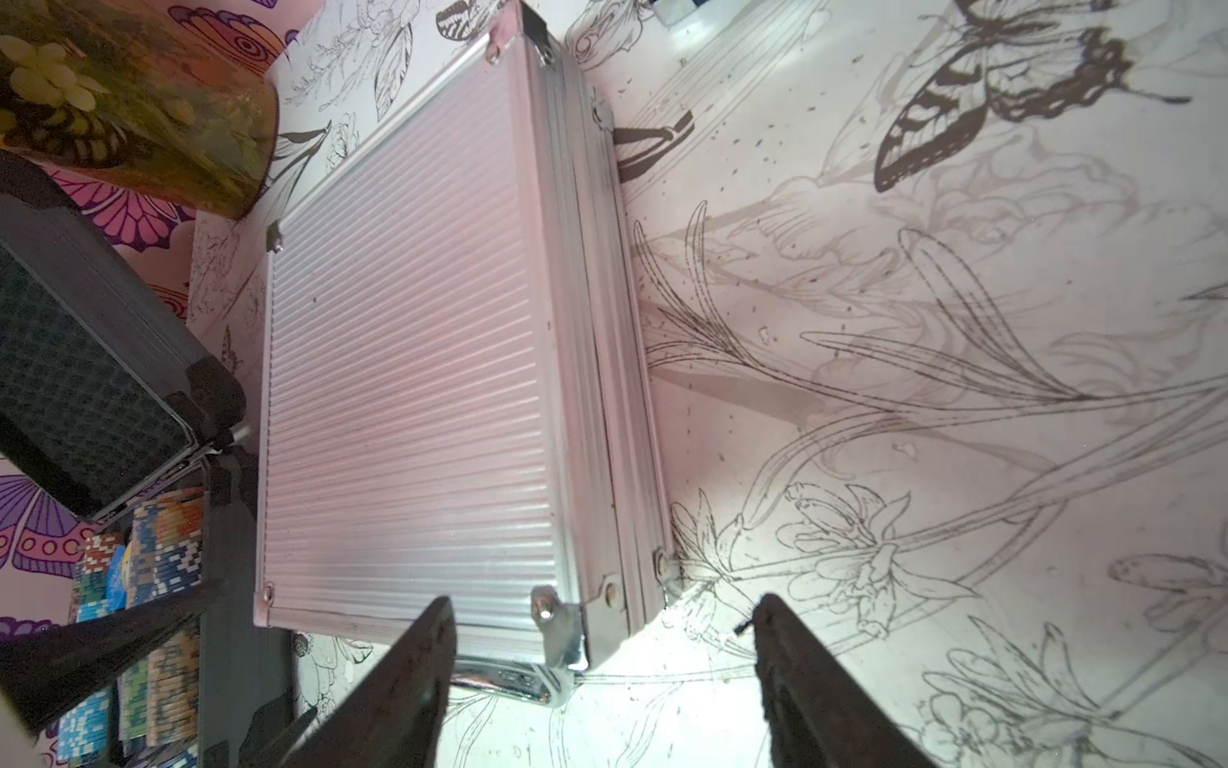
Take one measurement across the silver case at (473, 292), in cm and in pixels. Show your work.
Real size ≈ 22.5 cm
Edge pixels: (458, 684), (484, 35)
Size in pixels = √((484 − 458)² + (684 − 35)²) = 650 px
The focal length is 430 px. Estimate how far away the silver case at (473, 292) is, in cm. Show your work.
Distance = focal length × real size ÷ size in pixels = 430 × 22.5 ÷ 650 = 14.9 cm
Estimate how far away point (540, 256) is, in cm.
14.5
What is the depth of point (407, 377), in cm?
17.6
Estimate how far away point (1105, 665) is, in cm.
10.6
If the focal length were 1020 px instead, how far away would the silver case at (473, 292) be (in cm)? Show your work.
Distance = focal length × real size ÷ size in pixels = 1020 × 22.5 ÷ 650 = 35.3 cm
